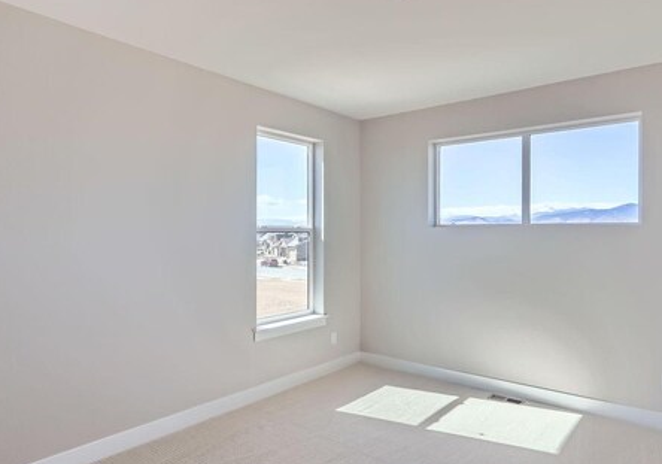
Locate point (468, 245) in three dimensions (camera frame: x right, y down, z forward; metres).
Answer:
(1.20, 0.12, 4.18)

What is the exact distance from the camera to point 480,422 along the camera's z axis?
328cm

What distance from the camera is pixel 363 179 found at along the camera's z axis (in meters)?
4.91

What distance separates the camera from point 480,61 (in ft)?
10.7

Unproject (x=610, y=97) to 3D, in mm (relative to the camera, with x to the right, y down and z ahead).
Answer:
(1986, -945, 3459)

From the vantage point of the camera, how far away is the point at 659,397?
3182 millimetres

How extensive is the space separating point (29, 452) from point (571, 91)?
419cm

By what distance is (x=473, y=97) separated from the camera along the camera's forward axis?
409 cm

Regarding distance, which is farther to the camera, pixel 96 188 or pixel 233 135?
pixel 233 135

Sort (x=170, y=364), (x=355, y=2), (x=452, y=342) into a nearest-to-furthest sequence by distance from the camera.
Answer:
(x=355, y=2) < (x=170, y=364) < (x=452, y=342)

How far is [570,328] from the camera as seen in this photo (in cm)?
359

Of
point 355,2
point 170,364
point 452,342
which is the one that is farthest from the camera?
point 452,342

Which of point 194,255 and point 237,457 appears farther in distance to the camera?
point 194,255

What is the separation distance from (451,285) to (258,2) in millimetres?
2795

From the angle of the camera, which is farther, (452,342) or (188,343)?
(452,342)

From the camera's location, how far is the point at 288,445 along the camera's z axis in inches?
117

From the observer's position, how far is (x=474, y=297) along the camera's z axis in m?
4.11

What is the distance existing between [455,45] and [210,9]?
1430 mm

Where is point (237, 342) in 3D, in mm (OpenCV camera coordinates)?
(-714, 852, 3661)

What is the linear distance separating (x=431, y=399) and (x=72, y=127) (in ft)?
10.3

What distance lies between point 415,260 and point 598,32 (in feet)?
7.64

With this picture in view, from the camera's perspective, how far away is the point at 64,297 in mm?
2681

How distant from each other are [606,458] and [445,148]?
9.16 ft
